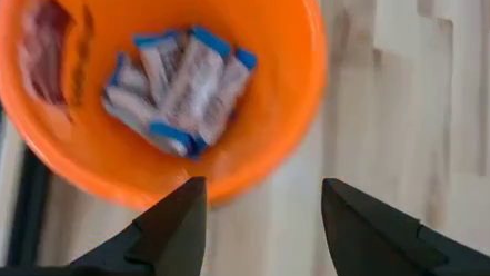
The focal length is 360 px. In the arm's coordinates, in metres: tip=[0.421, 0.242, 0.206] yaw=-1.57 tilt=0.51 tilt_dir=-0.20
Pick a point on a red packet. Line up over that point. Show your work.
Red packet: pixel (47, 43)
Where the gripper would land: (237, 191)
Error right in the picture: about -0.106 m
Error up in the picture: about 0.081 m
Picture right, in the arm's axes = (cos(yaw), sin(yaw)) = (cos(-1.57), sin(-1.57)) = (0.001, -1.000)
Picture up, in the arm's axes = (-sin(yaw), cos(yaw)) = (1.000, 0.001)
Move = error right * picture right + error up * picture up = -0.106 * (0.001, -1.000) + 0.081 * (1.000, 0.001) = (0.081, 0.106) m
Goal = tip + move = (0.421, 0.242) + (0.081, 0.106) = (0.502, 0.348) m
Length of the move = sqrt(0.081^2 + 0.106^2) = 0.133 m
Already lined up (within 0.02 m)? 0.133 >= 0.02, so no
